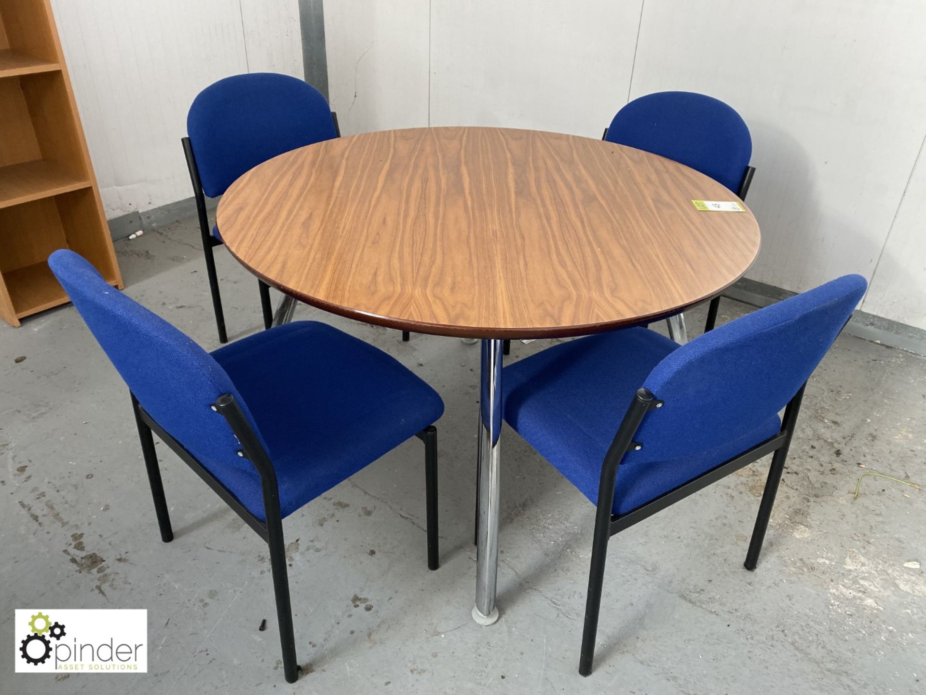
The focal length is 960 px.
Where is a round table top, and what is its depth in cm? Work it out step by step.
Position in the image: (484, 231)
Endpoints: (218, 220), (758, 245)
Apparent size = sqrt((758 - 218)**2 + (245 - 220)**2) = 541 px
Real size ~ 103.6 cm
Distance = focal length * real size / apparent size = 960 * 103.6 / 541 = 183.8 cm
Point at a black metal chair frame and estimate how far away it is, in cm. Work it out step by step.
Position in the image: (270, 502)
Endpoints: (140, 438), (434, 569)
Apparent size = sqrt((434 - 140)**2 + (569 - 438)**2) = 322 px
Real size ~ 56.5 cm
Distance = focal length * real size / apparent size = 960 * 56.5 / 322 = 168.4 cm
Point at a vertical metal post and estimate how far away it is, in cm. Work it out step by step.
Position in the image: (270, 524)
Endpoints: (229, 394), (295, 680)
Apparent size = sqrt((295 - 229)**2 + (680 - 394)**2) = 294 px
Real size ~ 48.8 cm
Distance = focal length * real size / apparent size = 960 * 48.8 / 294 = 159.3 cm
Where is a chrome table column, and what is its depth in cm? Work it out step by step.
Position in the image: (489, 482)
Endpoints: (486, 624), (492, 340)
Apparent size = sqrt((492 - 486)**2 + (624 - 340)**2) = 284 px
Real size ~ 53.3 cm
Distance = focal length * real size / apparent size = 960 * 53.3 / 284 = 180.2 cm
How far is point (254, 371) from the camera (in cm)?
186.6
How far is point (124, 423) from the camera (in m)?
2.44
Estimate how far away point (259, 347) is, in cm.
193.9
